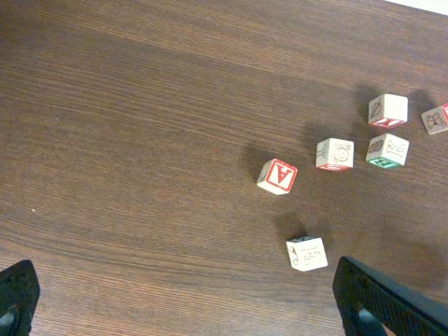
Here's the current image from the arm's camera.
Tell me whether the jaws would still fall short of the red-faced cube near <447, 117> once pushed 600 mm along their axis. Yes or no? No.
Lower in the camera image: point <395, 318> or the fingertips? Point <395, 318>.
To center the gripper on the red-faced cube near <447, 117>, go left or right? Right.
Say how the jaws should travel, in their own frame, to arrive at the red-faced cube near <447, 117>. 320 mm to the right; 33 mm down; 290 mm forward.
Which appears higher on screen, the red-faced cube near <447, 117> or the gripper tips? The red-faced cube near <447, 117>.
